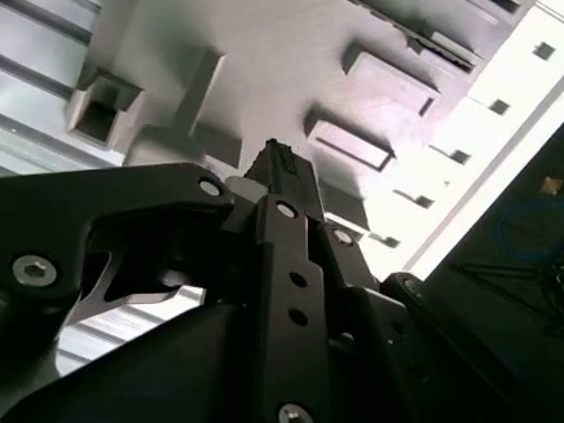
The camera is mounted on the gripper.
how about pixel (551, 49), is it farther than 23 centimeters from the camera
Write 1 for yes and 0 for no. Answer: 1
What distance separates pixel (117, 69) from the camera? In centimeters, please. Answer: 31 centimeters.
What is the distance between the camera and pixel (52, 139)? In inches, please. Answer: 13 inches.
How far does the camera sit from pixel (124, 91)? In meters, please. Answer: 0.31 meters.
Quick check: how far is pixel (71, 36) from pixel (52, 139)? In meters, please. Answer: 0.07 meters.
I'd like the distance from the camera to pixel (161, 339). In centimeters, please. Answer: 8 centimeters.
